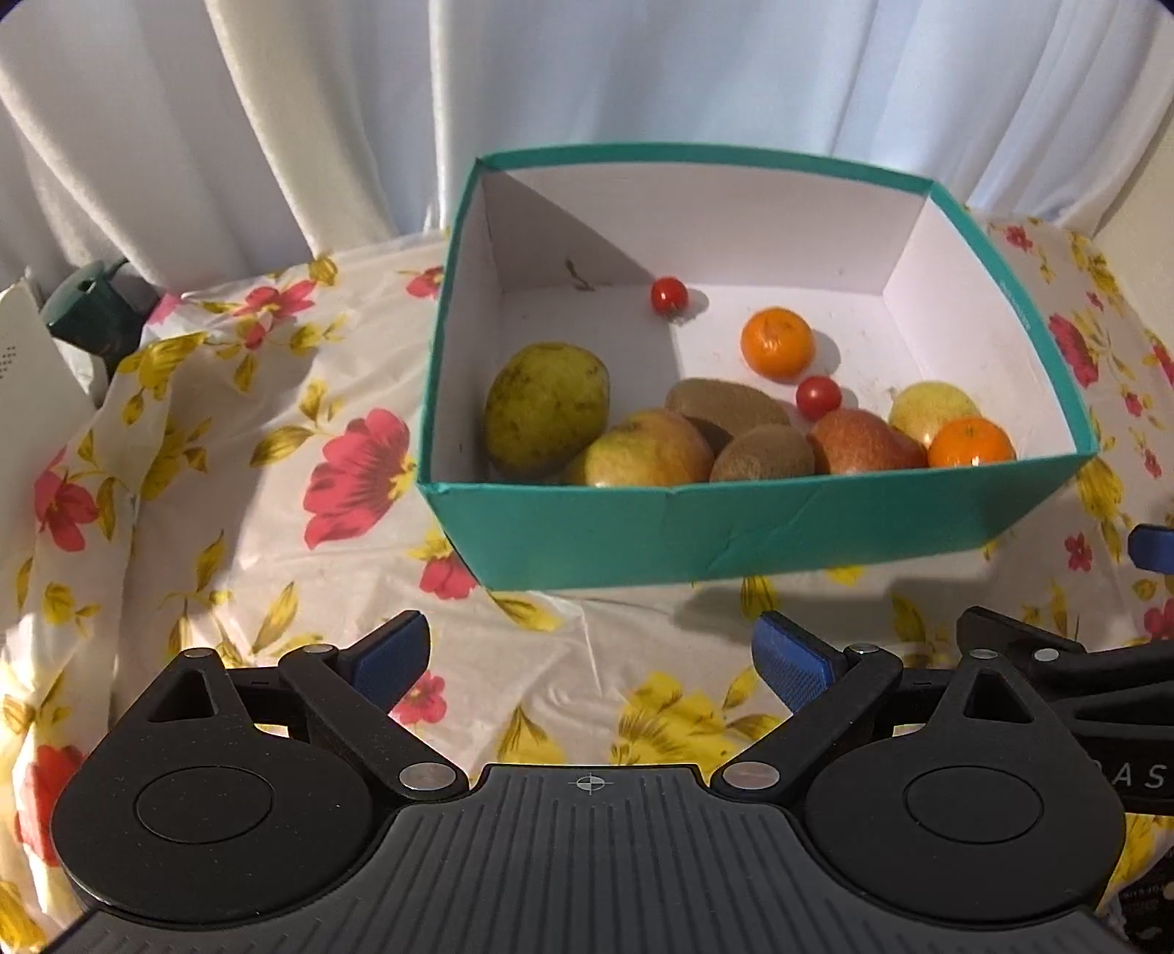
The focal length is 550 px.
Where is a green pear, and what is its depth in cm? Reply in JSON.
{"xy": [545, 407], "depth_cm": 24.5}
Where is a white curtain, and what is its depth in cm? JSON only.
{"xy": [220, 108], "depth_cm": 25.6}
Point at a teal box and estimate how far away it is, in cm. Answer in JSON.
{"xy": [734, 525], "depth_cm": 19.1}
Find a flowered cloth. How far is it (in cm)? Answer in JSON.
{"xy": [277, 528], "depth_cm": 27.9}
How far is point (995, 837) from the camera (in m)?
0.039
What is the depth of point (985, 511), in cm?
20.6
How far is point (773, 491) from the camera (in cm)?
16.7
